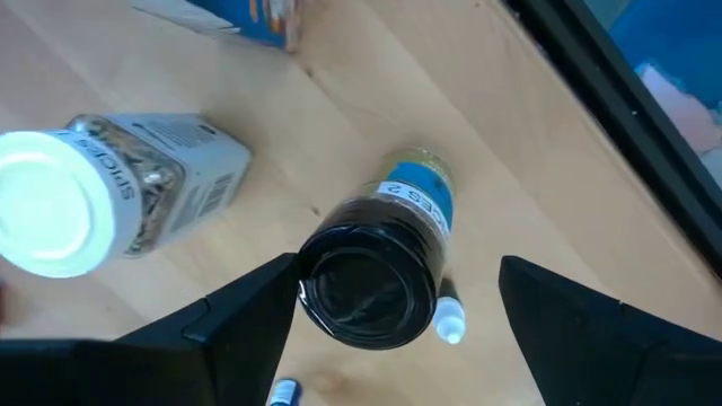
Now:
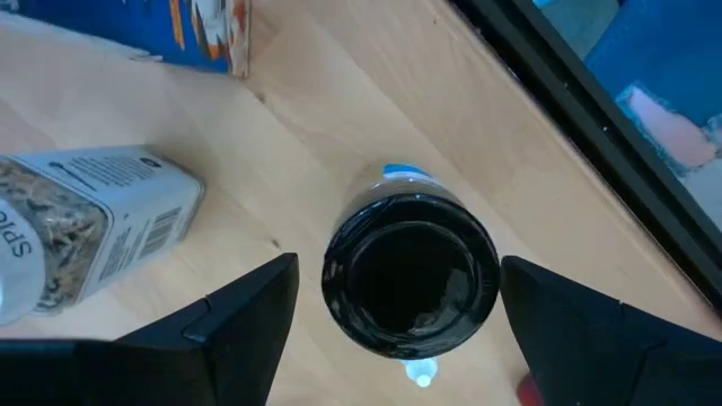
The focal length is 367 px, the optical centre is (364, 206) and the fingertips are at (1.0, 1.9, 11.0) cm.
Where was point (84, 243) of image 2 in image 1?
[166, 194]
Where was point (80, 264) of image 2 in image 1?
[161, 214]
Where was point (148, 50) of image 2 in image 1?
[231, 22]
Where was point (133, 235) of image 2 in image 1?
[199, 193]
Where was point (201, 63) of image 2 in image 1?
[264, 37]
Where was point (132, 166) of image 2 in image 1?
[194, 131]
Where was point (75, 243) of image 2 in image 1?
[160, 193]
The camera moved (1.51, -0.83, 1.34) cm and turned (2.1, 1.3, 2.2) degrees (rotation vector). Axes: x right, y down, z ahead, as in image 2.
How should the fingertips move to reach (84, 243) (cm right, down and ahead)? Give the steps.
Same point in image 1: (166, 194)
Lens distortion: small
Without the rotation = (166, 194) rotated by (-2.1, -1.3, -2.2) degrees = (155, 215)
Shift in x = 155 - 84 = 71 px
Pixels from centre = 155 - 364 = -209 px
Depth = (focal length · move right - pixels from centre · move ahead) / shift = (367 · 1.51 - (-209) · 1.34) / 71 = (554.17 - (-280.06)) / 71 = 834.23 / 71 = 11.7 cm
Right of the camera ≈ -9.1 cm
Down from the camera ≈ 1.2 cm
From the fingertips = (right, down, depth) - fingertips = (-9.1, 1.2, 11.7) - (1.0, 1.9, 11.0) = (-10.1, -0.7, 0.7) cm
Between the fingers? no
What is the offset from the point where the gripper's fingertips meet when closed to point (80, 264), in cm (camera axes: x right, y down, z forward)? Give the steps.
Same point in image 1: (161, 214)
Lens distortion: small
Without the rotation = (161, 214) rotated by (-2.1, -1.3, -2.2) degrees = (150, 236)
Shift in x = 150 - 80 = 70 px
Pixels from centre = 150 - 364 = -214 px
Depth = (focal length · move right - pixels from centre · move ahead) / shift = (367 · 1.51 - (-214) · 1.34) / 70 = (554.17 - (-286.76)) / 70 = 840.93 / 70 = 12.0 cm
Right of the camera = (x - centre x) · depth / focal length = (80 - 364) · 12.0 / 367 = -9.3 cm
Down from the camera = (y - centre y) · depth / focal length = (264 - 206) · 12.0 / 367 = 1.9 cm
From the fingertips = (right, down, depth) - fingertips = (-9.3, 1.9, 12.0) - (1.0, 1.9, 11.0) = (-10.3, 0.0, 1.0) cm
Between the fingers? no
